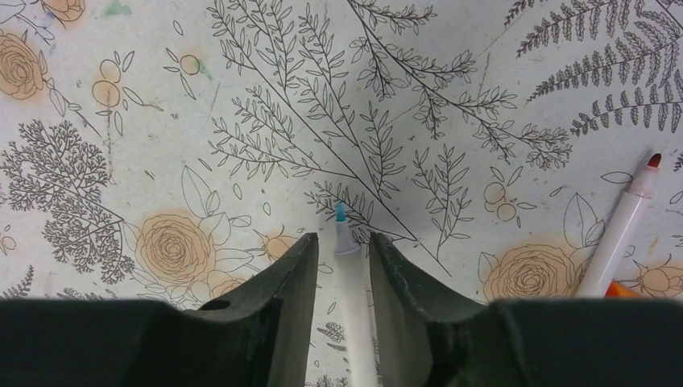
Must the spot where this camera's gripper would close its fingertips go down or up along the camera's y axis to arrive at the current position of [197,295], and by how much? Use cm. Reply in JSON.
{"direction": "down", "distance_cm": 3.2}

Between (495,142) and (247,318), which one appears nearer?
(247,318)

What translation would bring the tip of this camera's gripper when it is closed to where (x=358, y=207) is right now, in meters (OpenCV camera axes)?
(0.007, -0.014, 0.008)

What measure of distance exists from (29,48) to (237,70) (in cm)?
9.3

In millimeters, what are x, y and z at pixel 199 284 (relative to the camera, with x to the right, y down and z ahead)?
(-74, 44, 177)

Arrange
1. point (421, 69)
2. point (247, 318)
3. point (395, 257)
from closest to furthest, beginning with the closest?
point (247, 318)
point (395, 257)
point (421, 69)

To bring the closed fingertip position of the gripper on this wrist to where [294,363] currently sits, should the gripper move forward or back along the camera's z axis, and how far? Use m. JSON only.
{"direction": "back", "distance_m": 0.050}

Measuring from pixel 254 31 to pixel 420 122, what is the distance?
0.251ft

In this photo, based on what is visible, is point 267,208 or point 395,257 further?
point 267,208

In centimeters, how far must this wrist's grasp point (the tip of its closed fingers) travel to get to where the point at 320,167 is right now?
3.3

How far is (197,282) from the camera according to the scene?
0.579 ft

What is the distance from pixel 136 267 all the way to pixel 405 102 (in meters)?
0.155

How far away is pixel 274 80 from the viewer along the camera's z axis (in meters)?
0.144

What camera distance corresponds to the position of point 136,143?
6.21 inches

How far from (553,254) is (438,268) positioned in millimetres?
51

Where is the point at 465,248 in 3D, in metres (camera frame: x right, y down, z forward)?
(0.055, 0.023, 0.159)

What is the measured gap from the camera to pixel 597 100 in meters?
0.136

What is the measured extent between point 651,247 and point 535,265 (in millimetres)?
49

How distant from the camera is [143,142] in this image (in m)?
0.157

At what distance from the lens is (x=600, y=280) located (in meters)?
0.149

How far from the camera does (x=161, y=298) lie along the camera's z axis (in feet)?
0.595

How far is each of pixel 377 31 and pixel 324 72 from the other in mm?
26

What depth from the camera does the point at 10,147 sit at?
16.4 centimetres

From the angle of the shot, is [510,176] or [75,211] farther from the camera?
[75,211]

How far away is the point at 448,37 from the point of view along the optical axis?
13.4 centimetres

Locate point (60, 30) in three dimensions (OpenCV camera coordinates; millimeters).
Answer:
(-120, -71, 146)

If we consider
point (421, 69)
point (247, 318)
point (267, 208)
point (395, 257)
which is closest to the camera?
point (247, 318)
